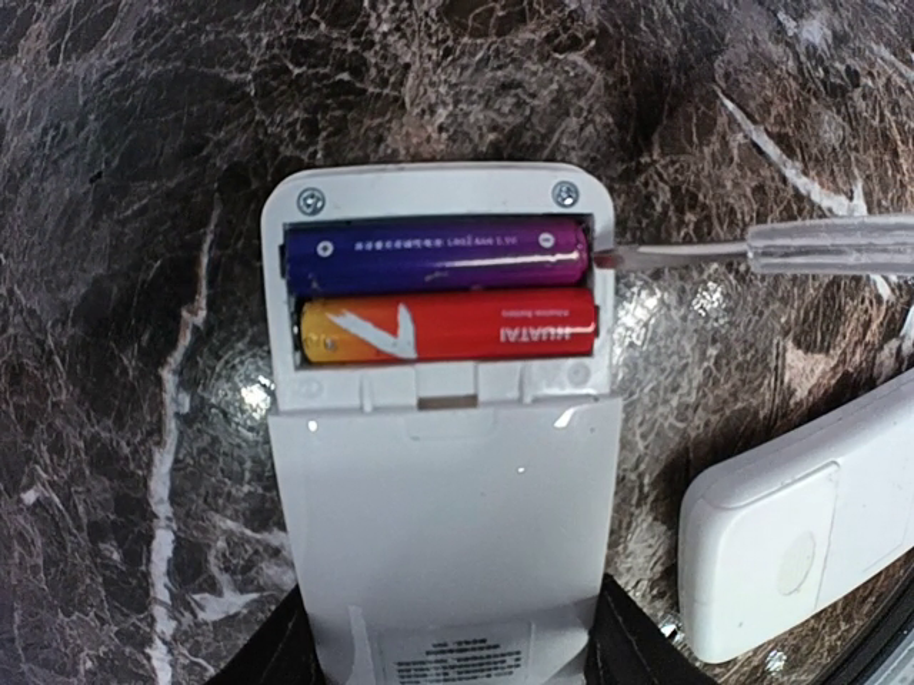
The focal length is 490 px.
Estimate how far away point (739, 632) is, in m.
0.085
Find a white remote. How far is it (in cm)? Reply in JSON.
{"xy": [789, 524], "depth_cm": 7.8}
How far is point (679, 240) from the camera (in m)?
0.083
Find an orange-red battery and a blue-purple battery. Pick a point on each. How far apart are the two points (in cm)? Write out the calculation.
Orange-red battery: pixel (487, 324), depth ≈ 7.0 cm
Blue-purple battery: pixel (407, 256), depth ≈ 6.7 cm
Difference in the image plane ≈ 1.5 cm
Depth difference = 7.0 − 6.7 = 0.3 cm
Distance = √(difference in the image plane² + depth difference²) = √(1.5² + 0.3²) = 1.5 cm
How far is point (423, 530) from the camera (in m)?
0.074
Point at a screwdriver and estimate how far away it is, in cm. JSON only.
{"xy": [846, 246], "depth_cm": 4.2}
